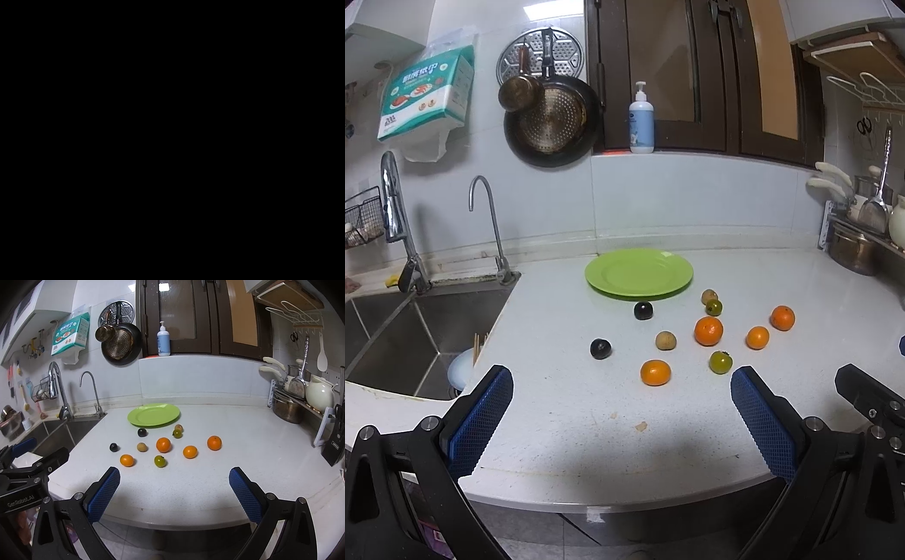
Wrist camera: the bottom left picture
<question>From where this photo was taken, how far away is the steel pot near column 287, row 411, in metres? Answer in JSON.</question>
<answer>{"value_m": 0.461}</answer>
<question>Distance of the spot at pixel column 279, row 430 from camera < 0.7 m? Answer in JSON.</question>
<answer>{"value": true}</answer>
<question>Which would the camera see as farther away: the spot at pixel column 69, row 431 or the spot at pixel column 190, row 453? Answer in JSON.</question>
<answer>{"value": "spot at pixel column 69, row 431"}</answer>
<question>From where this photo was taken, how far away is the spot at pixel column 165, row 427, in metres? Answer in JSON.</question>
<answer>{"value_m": 0.476}</answer>
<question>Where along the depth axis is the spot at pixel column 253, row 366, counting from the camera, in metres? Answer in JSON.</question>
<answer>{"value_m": 0.551}</answer>
